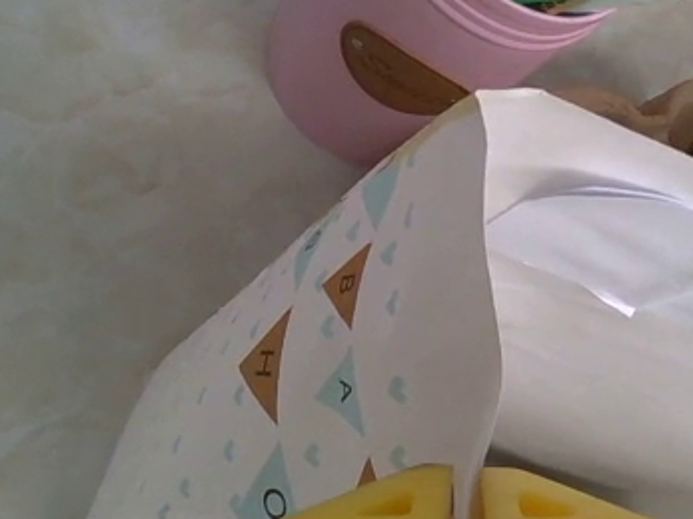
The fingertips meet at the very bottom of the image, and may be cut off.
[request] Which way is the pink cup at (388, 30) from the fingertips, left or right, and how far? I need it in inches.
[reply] Left by 1.2in
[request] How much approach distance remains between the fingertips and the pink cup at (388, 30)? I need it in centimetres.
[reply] Around 22.4cm
